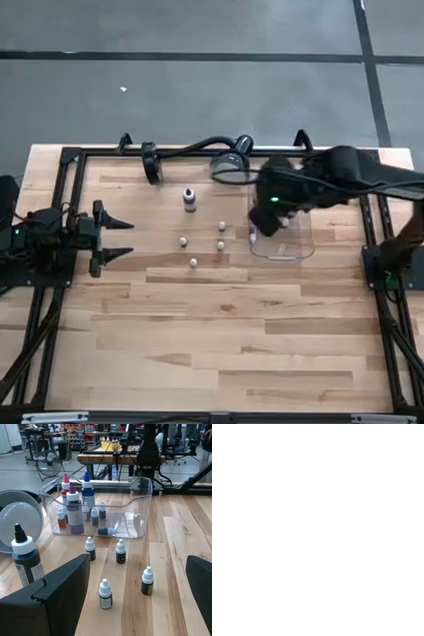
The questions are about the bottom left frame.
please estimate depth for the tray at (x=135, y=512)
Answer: The tray at (x=135, y=512) sits about 0.401m away.
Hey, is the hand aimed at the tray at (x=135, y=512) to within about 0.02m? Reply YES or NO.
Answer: NO
